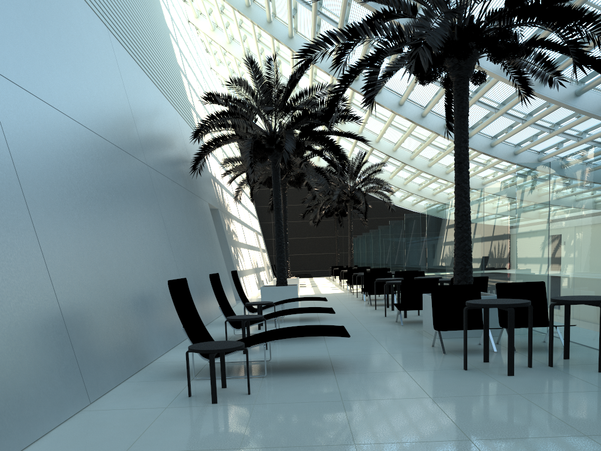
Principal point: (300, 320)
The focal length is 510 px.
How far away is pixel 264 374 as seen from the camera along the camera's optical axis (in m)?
6.06

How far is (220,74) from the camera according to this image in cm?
3078

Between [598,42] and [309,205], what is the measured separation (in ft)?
61.7

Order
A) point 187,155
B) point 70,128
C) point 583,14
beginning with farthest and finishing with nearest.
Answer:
point 187,155
point 583,14
point 70,128

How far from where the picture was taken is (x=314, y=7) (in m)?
15.7

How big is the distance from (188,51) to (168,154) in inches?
475

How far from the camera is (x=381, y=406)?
14.9 feet

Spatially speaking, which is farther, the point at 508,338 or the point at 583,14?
the point at 583,14

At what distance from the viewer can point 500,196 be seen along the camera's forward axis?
9.70 meters

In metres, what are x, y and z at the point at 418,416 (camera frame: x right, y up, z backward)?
(0.97, -0.79, -4.21)

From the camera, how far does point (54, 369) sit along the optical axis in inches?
177

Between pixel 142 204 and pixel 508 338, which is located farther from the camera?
pixel 142 204

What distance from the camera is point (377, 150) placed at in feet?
83.6

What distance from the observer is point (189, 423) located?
429 cm

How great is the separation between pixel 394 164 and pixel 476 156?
307 inches

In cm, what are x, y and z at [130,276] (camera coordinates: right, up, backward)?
(-236, 61, -709)

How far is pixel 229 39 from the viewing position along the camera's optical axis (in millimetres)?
24476

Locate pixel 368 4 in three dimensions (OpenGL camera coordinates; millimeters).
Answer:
(1748, 8154, -13195)

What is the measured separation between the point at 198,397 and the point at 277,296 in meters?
8.73

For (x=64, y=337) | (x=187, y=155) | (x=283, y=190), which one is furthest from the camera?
(x=283, y=190)

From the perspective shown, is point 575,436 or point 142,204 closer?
point 575,436

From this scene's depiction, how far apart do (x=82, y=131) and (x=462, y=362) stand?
571 centimetres

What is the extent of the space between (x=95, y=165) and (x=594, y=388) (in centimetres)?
650
